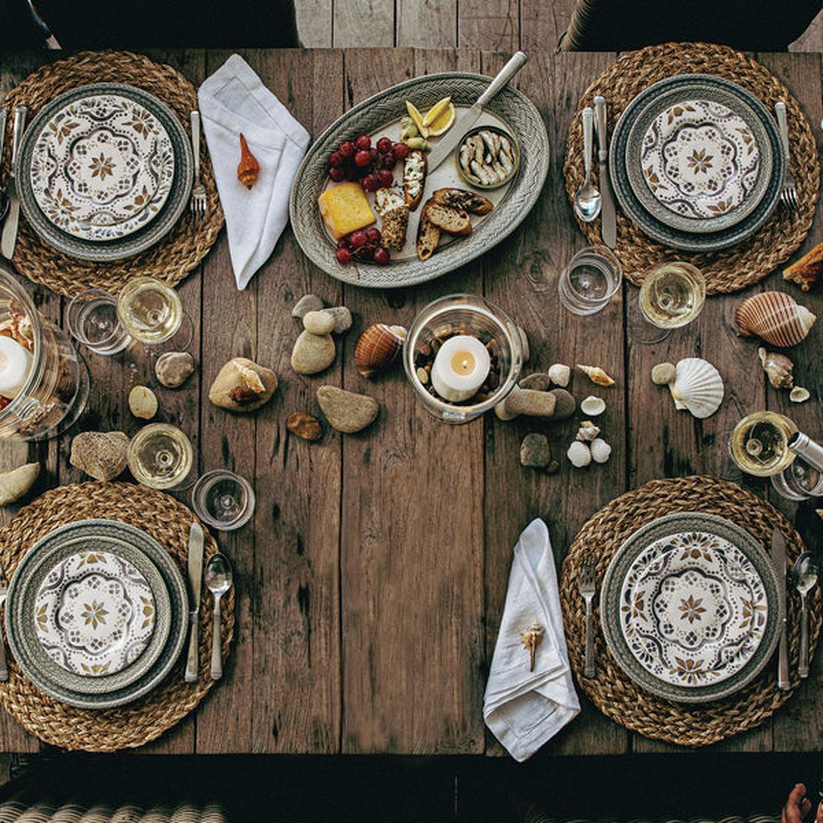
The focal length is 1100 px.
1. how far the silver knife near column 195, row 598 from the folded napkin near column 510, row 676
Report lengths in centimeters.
46.8 cm
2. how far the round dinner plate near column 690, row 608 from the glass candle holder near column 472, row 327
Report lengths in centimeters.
51.1 cm
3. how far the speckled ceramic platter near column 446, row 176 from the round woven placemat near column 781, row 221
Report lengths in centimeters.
50.5 cm
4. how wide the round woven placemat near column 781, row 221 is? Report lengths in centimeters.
38.4 cm
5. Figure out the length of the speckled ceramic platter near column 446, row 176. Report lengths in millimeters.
404 mm
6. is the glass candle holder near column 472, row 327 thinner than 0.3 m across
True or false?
True
